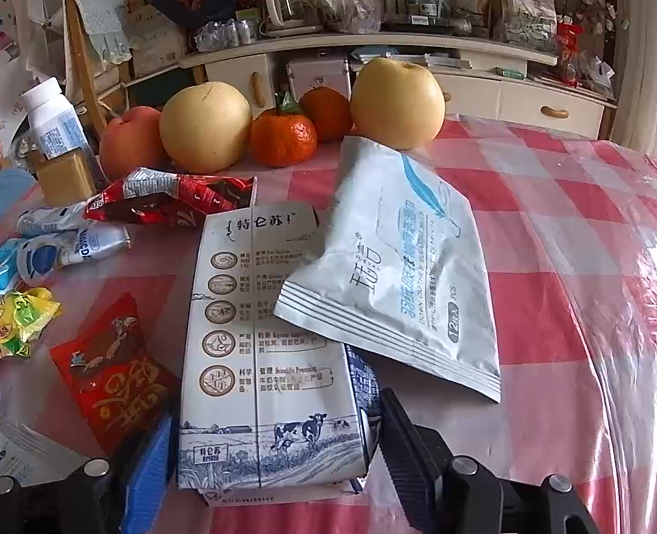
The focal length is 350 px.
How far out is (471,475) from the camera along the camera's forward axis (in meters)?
0.068

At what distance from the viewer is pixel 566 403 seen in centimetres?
11.7

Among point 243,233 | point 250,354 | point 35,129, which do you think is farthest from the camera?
point 35,129

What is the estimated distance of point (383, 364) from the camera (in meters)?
0.140

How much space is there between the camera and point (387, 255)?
0.432 feet

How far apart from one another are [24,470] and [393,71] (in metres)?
0.336

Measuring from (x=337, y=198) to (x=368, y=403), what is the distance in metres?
0.080

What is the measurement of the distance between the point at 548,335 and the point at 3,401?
300 millimetres

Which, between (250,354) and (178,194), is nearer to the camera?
(250,354)

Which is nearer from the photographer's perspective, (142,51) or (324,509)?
(324,509)

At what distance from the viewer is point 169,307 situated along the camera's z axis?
0.172 meters

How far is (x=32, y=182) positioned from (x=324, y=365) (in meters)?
0.789

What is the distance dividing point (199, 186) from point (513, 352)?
190 millimetres

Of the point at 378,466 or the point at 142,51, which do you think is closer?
the point at 378,466

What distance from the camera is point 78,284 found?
19.4 centimetres

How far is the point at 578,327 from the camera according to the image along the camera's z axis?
144 mm

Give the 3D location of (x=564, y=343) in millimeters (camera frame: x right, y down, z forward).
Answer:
(116, 32, 138)

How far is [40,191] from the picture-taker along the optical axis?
0.350 meters

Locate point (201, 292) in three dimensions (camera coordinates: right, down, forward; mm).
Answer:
(-48, 9, 127)

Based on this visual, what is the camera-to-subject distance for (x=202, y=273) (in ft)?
0.441

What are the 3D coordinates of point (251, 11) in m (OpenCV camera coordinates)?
(-0.253, -1.021, 1.088)

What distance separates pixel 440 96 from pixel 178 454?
29.0 centimetres

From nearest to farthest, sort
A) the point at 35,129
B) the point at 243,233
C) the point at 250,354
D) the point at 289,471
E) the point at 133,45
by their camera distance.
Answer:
1. the point at 289,471
2. the point at 250,354
3. the point at 243,233
4. the point at 35,129
5. the point at 133,45
